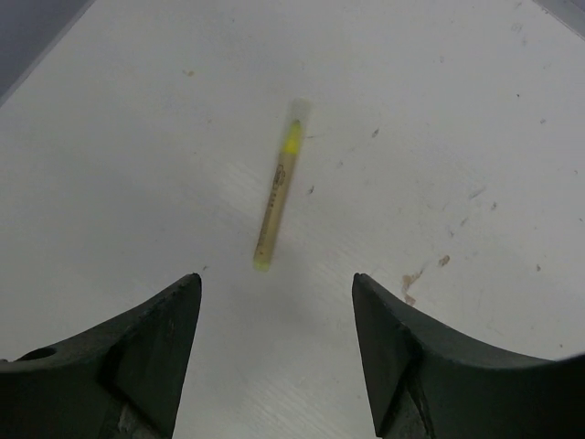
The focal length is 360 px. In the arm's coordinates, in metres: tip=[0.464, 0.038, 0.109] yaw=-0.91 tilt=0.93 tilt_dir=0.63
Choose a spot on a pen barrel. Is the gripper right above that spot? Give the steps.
Pen barrel: at (283, 176)
Where the gripper would land: (278, 271)
Error right in the picture ≈ 0.003 m
Error up in the picture ≈ 0.065 m
Picture right, in the arm's axes = (cos(yaw), sin(yaw)) = (cos(-0.91), sin(-0.91)) = (0.614, -0.790)
Picture up, in the arm's axes = (-sin(yaw), cos(yaw)) = (0.790, 0.614)
Move = error right · picture right + error up · picture up = 0.003 · (0.614, -0.790) + 0.065 · (0.790, 0.614) = (0.053, 0.038) m
Target = tip + move = (0.464, 0.038) + (0.053, 0.038) = (0.517, 0.076) m
Distance to move = √(0.053² + 0.038²) = 0.065 m
Lined up (within 0.02 m)? 0.065 ≥ 0.02, so no
